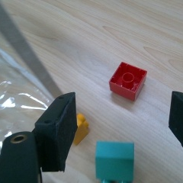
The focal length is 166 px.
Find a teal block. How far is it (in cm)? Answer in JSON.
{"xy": [114, 159], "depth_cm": 13.2}
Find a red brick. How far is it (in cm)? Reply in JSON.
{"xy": [128, 80], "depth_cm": 19.1}
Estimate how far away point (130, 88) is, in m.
0.18
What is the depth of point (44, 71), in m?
0.13
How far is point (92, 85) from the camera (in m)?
0.20
